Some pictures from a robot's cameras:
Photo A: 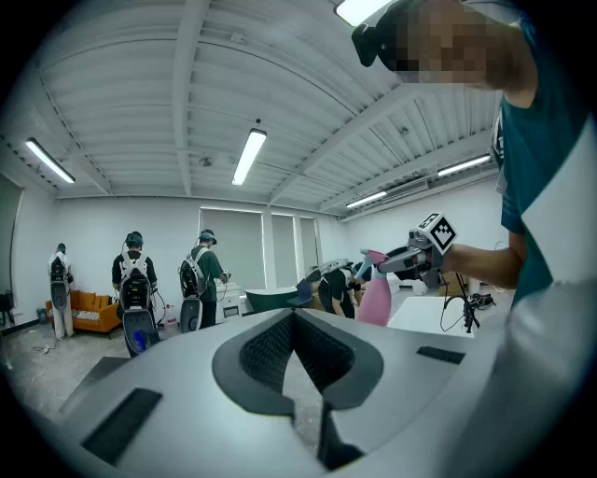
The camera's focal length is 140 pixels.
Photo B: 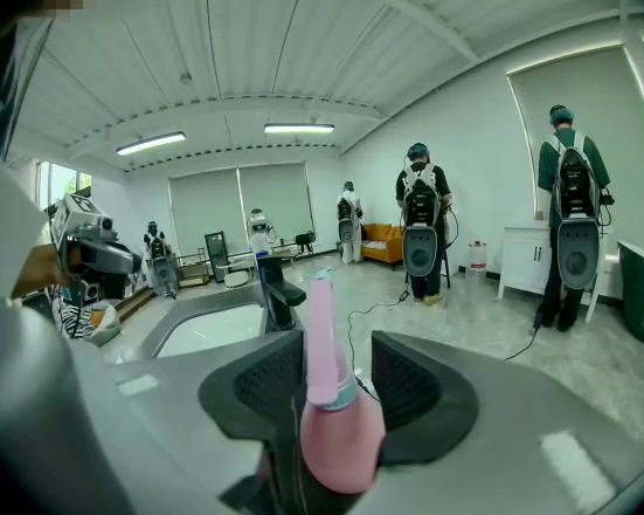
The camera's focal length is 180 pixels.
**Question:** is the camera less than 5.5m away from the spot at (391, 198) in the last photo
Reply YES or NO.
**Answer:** YES

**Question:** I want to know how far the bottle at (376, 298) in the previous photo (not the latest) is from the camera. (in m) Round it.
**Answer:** About 0.3m from the camera.

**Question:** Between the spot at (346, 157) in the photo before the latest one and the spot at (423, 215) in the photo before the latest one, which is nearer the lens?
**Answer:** Pretty sure it's the spot at (346, 157) in the photo before the latest one.

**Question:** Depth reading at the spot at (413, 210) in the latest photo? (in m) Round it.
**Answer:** Roughly 1.5m from the viewpoint.

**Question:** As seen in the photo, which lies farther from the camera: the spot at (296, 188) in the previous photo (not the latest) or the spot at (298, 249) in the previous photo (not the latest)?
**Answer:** Farther: the spot at (298, 249) in the previous photo (not the latest)

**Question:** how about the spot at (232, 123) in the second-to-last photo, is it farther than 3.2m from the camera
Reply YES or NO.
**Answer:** NO

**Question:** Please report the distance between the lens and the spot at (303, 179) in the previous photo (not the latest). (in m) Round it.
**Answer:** Looks like 3.1m.

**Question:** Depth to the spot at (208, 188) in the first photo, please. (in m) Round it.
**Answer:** Close to 2.8m.

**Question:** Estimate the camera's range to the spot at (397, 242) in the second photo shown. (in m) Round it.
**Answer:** The depth is 2.9m.

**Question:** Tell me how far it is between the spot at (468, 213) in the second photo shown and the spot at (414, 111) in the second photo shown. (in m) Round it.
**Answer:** Just about 2.0m.

